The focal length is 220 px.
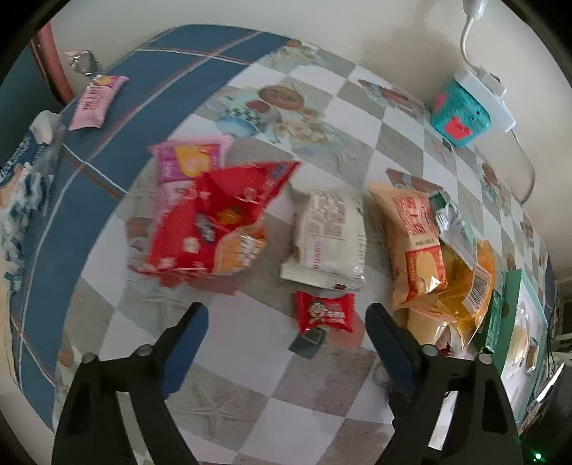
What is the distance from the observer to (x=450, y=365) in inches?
2.10

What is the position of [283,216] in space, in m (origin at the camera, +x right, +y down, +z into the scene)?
(-0.001, -0.022, 0.166)

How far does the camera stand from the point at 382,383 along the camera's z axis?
0.145 m

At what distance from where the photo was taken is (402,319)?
16.0 centimetres

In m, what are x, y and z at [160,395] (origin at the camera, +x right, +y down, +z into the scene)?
(-0.037, 0.045, 0.047)

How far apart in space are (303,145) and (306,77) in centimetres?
13.0

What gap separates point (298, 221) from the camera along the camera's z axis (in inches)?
6.05

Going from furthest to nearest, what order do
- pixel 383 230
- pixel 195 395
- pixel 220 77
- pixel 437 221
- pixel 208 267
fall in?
pixel 220 77 > pixel 383 230 > pixel 437 221 > pixel 195 395 > pixel 208 267

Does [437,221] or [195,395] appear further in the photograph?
[437,221]

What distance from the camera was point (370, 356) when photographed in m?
0.149

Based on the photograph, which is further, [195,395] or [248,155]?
[248,155]

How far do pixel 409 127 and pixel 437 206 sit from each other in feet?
0.470

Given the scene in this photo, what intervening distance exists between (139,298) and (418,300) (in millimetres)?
210

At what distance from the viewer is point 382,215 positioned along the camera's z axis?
0.182m

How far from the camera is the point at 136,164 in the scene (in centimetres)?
15.7

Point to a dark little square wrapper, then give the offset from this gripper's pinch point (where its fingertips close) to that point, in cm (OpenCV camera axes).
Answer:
(309, 343), offset (1.8, 3.5, 1.5)

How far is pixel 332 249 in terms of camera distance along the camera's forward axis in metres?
0.146

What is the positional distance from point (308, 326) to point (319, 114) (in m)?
0.206
